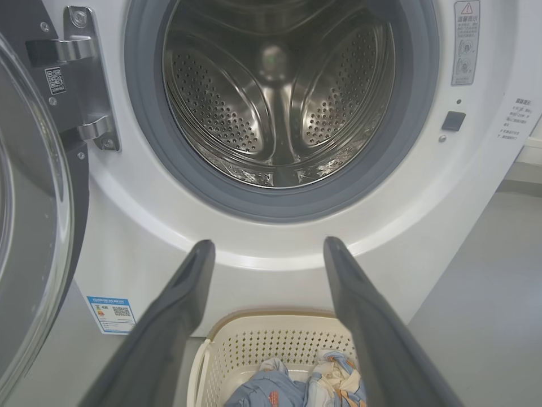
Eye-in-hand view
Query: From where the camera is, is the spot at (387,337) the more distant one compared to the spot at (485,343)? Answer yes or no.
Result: no
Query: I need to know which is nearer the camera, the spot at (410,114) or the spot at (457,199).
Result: the spot at (410,114)
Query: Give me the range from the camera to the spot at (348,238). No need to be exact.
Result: 41 cm
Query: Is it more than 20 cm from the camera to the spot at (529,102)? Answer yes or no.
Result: yes
